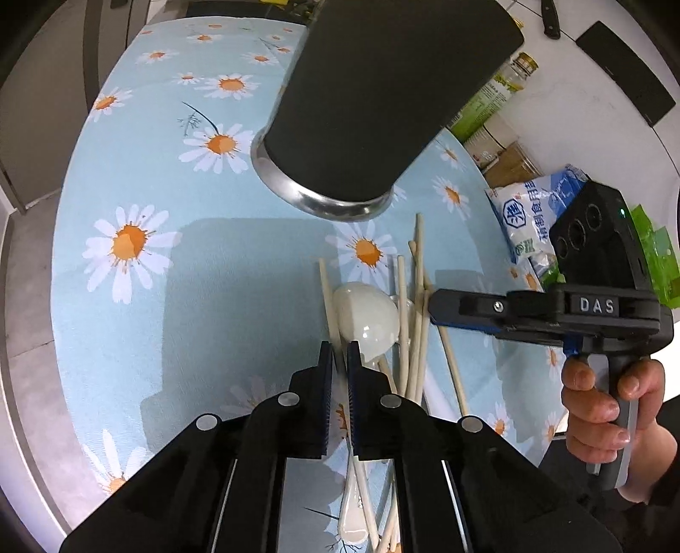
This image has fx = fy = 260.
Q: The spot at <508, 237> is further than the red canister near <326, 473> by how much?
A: not in frame
Q: Where in the image do you see a black holder, and how far from the camera (in cm)?
A: <382, 98>, 10.1 centimetres
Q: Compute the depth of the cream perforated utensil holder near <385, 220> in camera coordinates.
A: not in this picture
